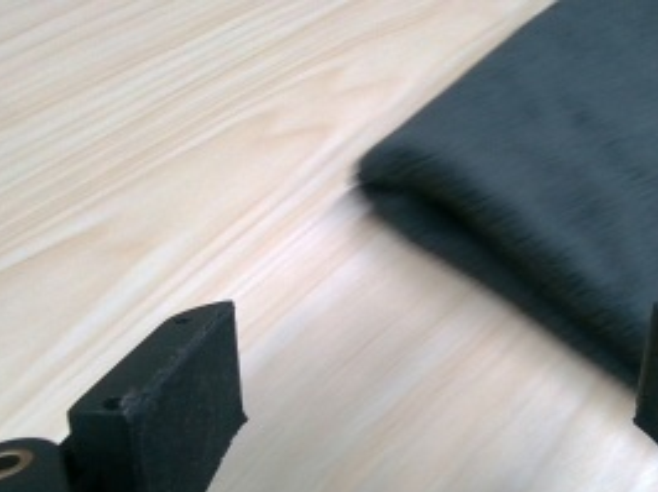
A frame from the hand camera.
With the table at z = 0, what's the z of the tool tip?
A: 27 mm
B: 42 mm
B: 42 mm
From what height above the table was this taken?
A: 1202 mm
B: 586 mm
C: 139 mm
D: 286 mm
C: 139 mm
